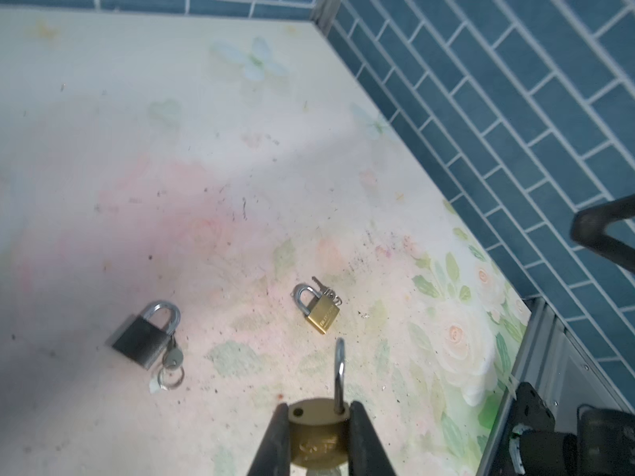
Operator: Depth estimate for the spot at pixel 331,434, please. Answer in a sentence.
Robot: Along the camera's viewing axis, the spot at pixel 331,434 is 7.9 centimetres out.
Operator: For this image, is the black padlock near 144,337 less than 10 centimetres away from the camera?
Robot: No
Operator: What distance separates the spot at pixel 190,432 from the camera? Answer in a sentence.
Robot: The spot at pixel 190,432 is at a depth of 20.7 centimetres.
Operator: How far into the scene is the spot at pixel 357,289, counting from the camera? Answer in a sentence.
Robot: The distance from the camera to the spot at pixel 357,289 is 34.4 centimetres.
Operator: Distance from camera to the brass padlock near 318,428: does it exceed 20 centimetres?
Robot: No
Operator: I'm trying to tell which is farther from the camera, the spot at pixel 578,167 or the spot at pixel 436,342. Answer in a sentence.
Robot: Between the spot at pixel 578,167 and the spot at pixel 436,342, the object deeper in the scene is the spot at pixel 578,167.
